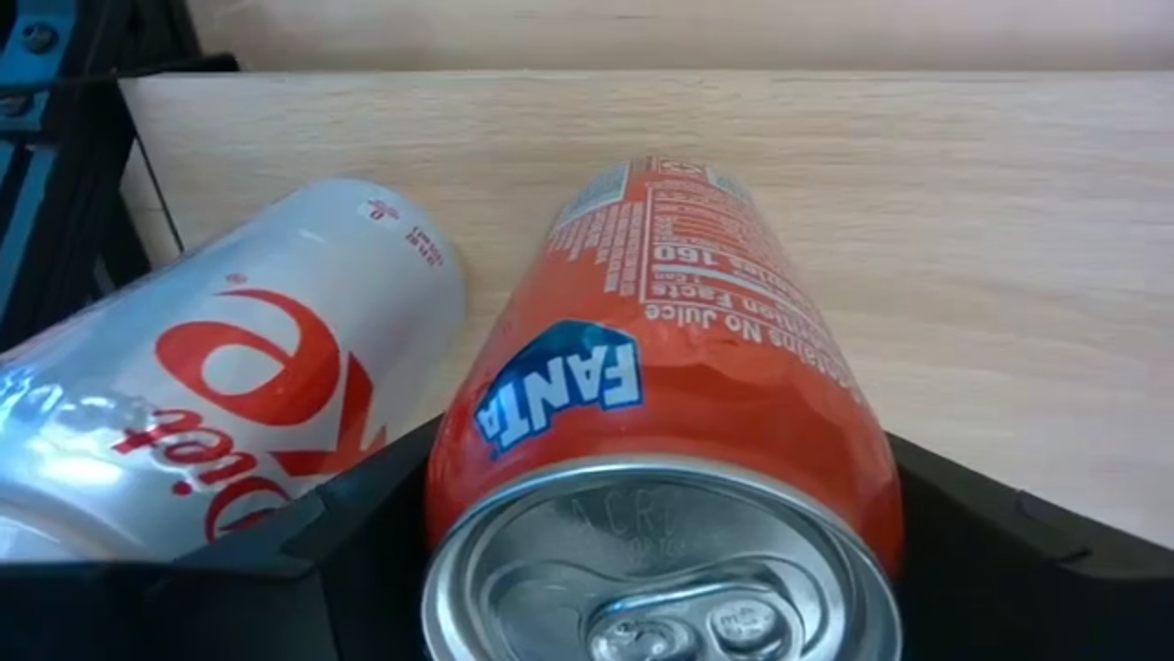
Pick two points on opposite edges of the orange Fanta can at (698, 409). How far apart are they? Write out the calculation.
Real size ≈ 5.4 cm
Endpoints: (450, 409), (870, 409)
Apparent size = 870 - 450 = 420 px
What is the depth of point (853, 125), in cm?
15.2
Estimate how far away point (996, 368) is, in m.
0.18
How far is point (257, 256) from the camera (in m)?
0.12
